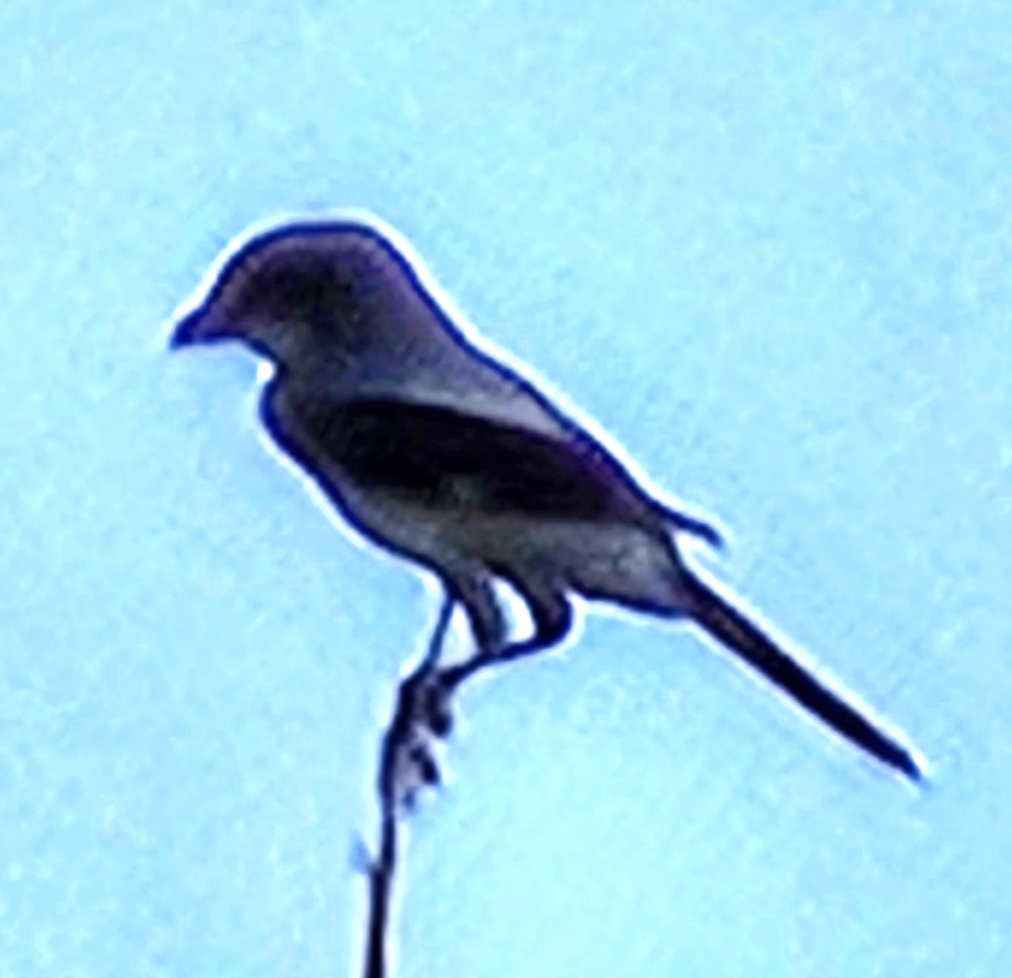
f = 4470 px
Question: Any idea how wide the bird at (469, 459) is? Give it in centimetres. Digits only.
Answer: 7.9

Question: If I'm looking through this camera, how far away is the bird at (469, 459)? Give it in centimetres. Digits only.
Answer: 99.5

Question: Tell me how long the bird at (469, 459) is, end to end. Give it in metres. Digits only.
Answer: 0.195

